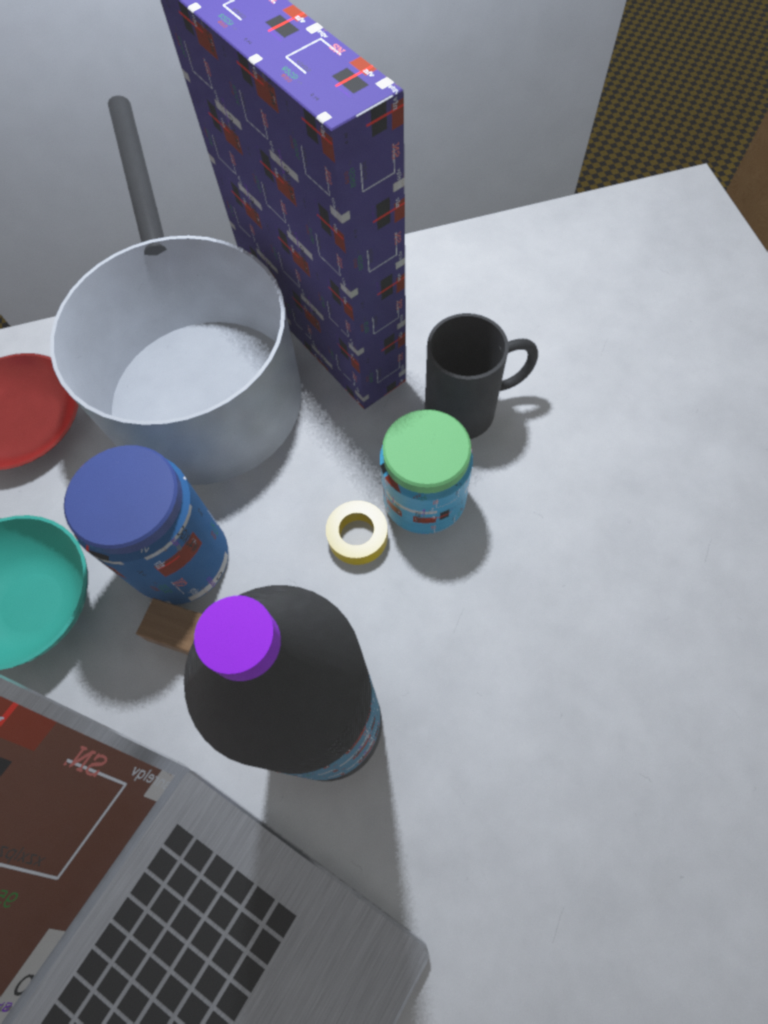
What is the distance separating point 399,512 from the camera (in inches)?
22.26

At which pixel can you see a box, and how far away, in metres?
[307, 175], 0.440 metres

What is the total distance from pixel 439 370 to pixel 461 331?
0.063 m

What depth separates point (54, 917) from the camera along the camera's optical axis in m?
0.454

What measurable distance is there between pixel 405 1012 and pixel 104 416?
1.605 ft

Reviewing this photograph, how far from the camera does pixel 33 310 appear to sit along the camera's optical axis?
1.043 m

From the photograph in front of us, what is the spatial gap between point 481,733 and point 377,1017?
0.660 ft

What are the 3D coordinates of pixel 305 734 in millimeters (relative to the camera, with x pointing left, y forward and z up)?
(35, 295, -100)

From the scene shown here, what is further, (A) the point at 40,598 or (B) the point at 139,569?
(A) the point at 40,598

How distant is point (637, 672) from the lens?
541 millimetres

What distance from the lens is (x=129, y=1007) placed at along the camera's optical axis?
17.74 inches

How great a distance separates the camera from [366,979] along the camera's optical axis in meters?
0.453

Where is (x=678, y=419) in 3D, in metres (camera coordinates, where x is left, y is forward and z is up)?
(-0.284, 0.635, 0.089)

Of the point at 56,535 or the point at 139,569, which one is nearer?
the point at 139,569

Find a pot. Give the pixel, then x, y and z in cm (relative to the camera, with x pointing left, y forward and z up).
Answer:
(179, 342), at (21.5, 69.0, 17.8)

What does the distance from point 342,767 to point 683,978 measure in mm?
284

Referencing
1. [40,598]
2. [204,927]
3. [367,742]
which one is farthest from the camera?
[40,598]

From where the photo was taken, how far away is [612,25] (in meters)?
0.882

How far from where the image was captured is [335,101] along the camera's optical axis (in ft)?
1.277
